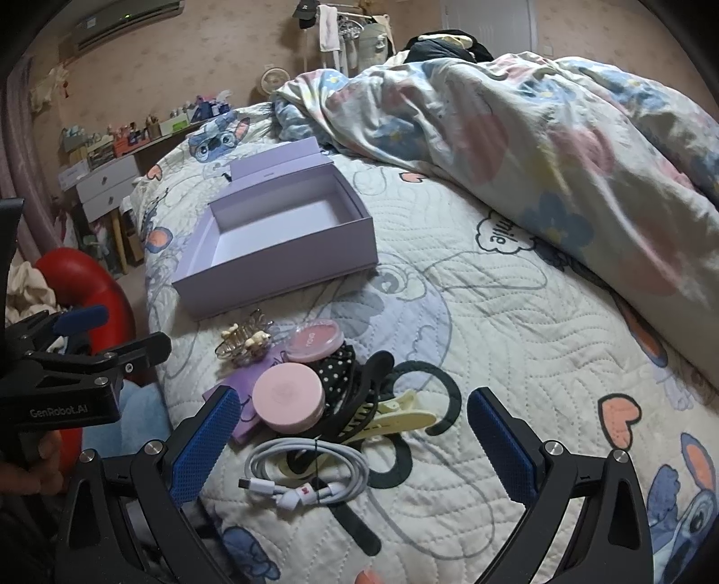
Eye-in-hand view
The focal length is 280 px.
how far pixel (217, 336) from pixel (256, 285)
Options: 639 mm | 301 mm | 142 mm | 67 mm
67 mm
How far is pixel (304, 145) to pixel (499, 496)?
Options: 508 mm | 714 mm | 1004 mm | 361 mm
714 mm
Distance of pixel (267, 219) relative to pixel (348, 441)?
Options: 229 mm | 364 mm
364 mm
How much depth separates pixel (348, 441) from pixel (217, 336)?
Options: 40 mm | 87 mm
87 mm
